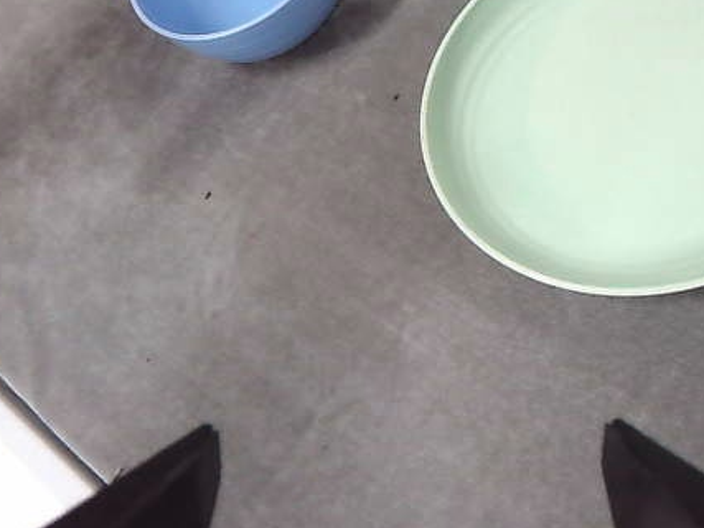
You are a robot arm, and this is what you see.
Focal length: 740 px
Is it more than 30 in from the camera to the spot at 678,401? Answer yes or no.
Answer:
no
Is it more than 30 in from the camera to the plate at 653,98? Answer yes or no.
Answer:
no
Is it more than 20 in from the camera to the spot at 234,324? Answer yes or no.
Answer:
no
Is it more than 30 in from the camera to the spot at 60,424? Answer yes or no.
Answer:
no
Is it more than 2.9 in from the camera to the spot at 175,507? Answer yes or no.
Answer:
yes
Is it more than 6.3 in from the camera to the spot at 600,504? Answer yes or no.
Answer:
yes
